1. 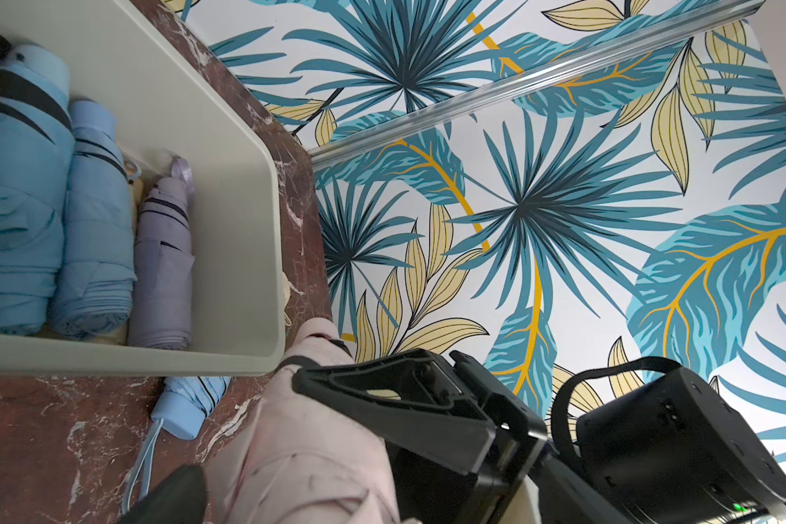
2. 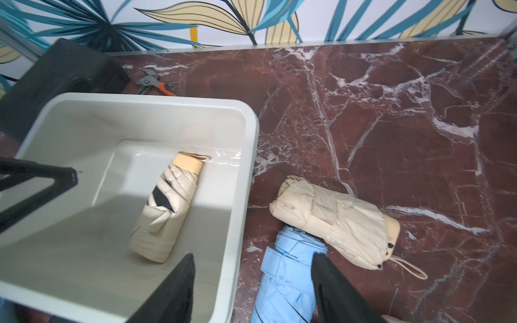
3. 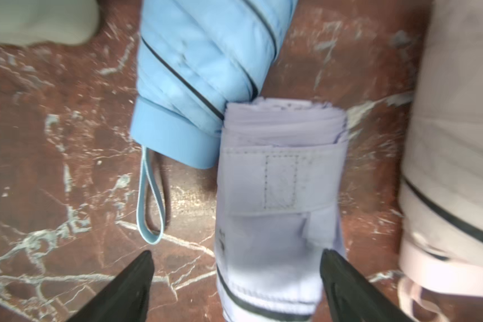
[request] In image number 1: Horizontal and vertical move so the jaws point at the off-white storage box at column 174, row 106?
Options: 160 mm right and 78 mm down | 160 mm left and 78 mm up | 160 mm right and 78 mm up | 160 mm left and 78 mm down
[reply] 160 mm left and 78 mm up
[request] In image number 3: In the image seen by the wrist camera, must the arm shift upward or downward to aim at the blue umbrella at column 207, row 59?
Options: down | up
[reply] up
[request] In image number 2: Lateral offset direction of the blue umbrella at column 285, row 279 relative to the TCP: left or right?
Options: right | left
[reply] right
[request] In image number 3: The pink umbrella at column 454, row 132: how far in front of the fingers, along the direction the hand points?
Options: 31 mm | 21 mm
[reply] 21 mm
